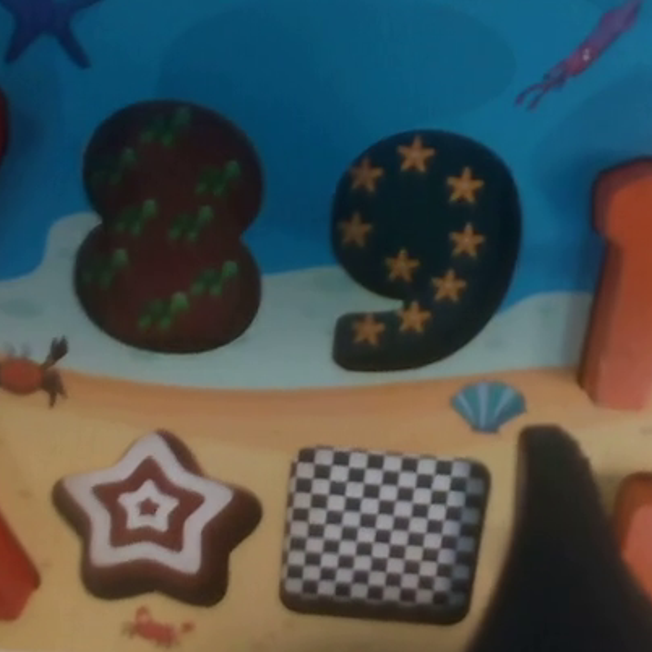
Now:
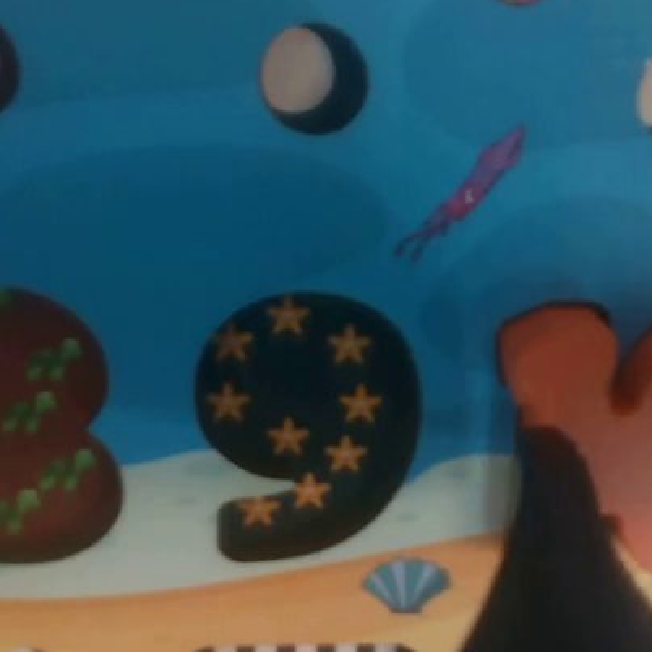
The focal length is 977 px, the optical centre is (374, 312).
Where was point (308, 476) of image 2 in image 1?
[414, 303]
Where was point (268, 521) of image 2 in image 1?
[374, 341]
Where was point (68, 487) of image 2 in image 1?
[214, 293]
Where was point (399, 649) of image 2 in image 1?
[473, 469]
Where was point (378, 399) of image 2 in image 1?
[482, 238]
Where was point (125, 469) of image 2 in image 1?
[265, 277]
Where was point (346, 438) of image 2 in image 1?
[450, 271]
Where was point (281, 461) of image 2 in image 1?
[393, 286]
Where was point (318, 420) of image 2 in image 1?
[429, 253]
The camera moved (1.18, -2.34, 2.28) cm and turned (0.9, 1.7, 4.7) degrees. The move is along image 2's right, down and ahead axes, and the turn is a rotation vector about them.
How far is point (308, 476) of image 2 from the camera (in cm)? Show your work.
In image 1: (414, 303)
Lens distortion: small
Without the rotation = (414, 303) rotated by (-0.9, -1.7, -4.7) degrees = (385, 316)
Parallax in y = 316 − 476 = -160 px
Pixels from centre = 316 − 312 = 4 px
Depth = (focal length × move down − pixels from centre × move ahead) / parallax = (977 × (-2.34) − 4 × 2.28) / (-160) = (-2286.18 − 9.12) / (-160) = -2295.3 / (-160) = 14.3 cm
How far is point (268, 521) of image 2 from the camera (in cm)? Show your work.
In image 1: (374, 341)
Lens distortion: small
Without the rotation = (374, 341) rotated by (-0.9, -1.7, -4.7) degrees = (348, 357)
Parallax in y = 357 − 521 = -164 px
Pixels from centre = 357 − 312 = 45 px
Depth = (focal length × move down − pixels from centre × move ahead) / parallax = (977 × (-2.34) − 45 × 2.28) / (-164) = (-2286.18 − 102.6) / (-164) = -2388.78 / (-164) = 14.6 cm
